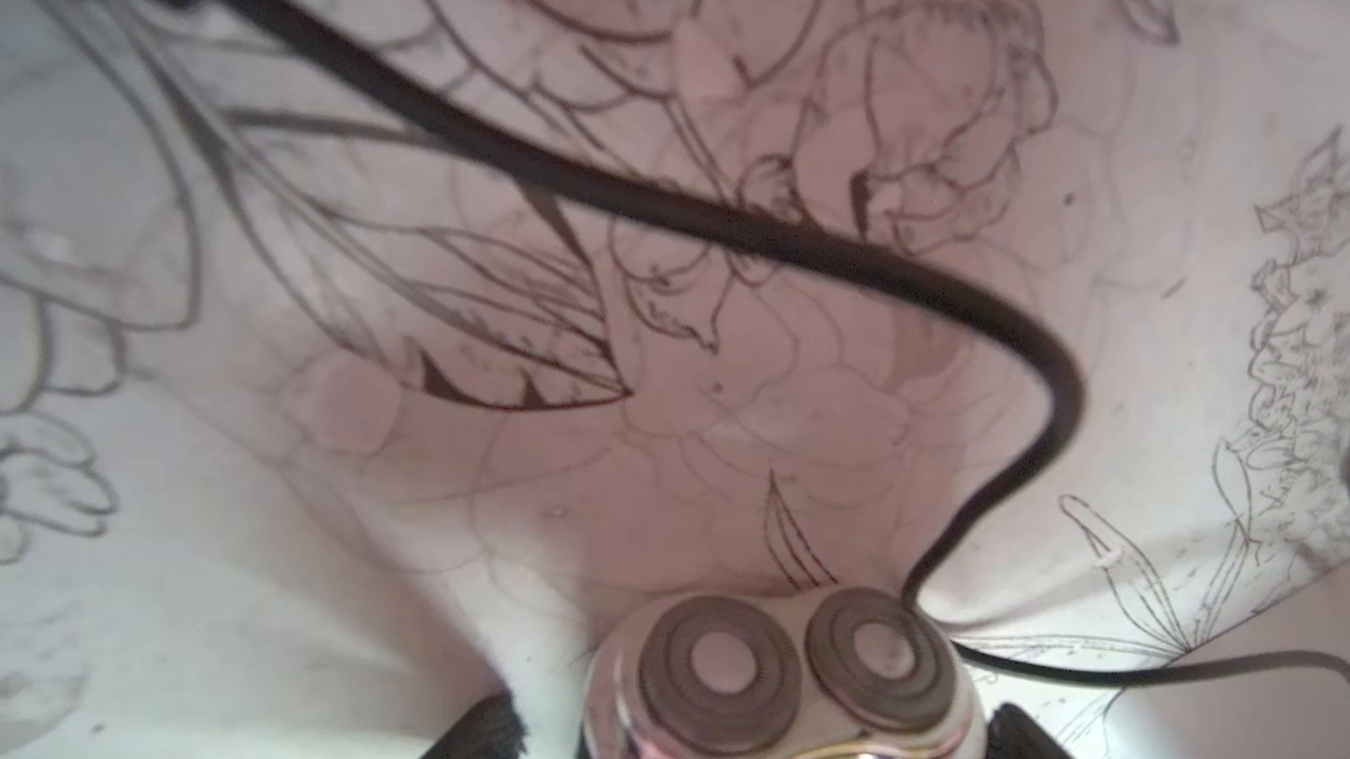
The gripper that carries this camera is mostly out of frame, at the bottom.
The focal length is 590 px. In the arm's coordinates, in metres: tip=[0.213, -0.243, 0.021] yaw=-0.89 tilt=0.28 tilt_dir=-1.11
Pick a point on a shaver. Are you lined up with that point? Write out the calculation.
Shaver: pixel (785, 677)
Spot straight below the gripper: (753, 736)
Error right in the image ≈ 0.002 m
Error up in the image ≈ 0.024 m
Image right, in the arm's axes = (cos(yaw), sin(yaw)) = (cos(-0.89), sin(-0.89)) = (0.629, -0.777)
Image up, in the arm's axes = (-sin(yaw), cos(yaw)) = (0.777, 0.629)
Move = error right × image right + error up × image up = 0.002 × (0.629, -0.777) + 0.024 × (0.777, 0.629) = (0.020, 0.014) m
New position = tip + move = (0.213, -0.243) + (0.020, 0.014) = (0.233, -0.229) m
Distance to move = √(0.020² + 0.014²) = 0.024 m
Lined up (within 0.02 m)? 0.024 ≥ 0.02, so no
